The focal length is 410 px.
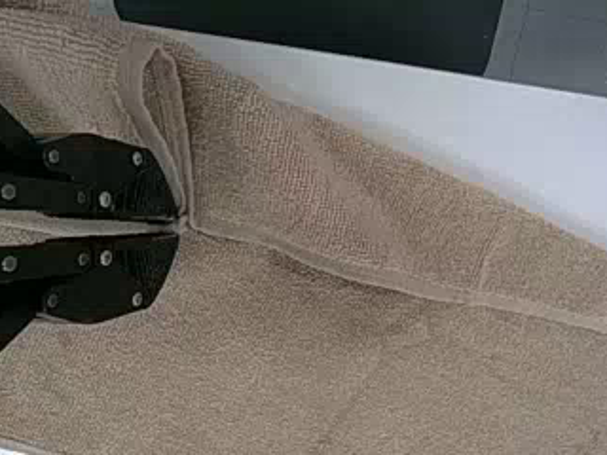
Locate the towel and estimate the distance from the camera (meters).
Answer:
(306, 342), 0.245 meters

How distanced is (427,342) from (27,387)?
0.754 ft

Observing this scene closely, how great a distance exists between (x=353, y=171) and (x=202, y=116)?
0.081 metres

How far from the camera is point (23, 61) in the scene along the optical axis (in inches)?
7.08

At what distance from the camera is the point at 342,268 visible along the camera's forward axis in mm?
227

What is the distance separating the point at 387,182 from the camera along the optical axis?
22.2cm

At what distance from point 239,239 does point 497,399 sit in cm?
21.1

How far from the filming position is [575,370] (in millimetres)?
286

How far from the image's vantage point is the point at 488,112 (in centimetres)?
22.1

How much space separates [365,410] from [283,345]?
74 mm

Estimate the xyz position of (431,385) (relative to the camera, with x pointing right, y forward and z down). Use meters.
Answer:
(0.084, 0.268, 0.104)

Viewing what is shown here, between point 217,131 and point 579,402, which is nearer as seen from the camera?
point 217,131

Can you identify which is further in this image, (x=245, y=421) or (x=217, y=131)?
(x=245, y=421)

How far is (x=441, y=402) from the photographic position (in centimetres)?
27.2

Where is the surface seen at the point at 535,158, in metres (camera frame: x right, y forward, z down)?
(0.135, 0.233, -0.040)

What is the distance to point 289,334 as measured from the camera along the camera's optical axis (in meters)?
0.242

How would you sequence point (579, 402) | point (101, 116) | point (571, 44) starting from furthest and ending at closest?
point (571, 44) → point (579, 402) → point (101, 116)

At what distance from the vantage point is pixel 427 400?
0.270 meters
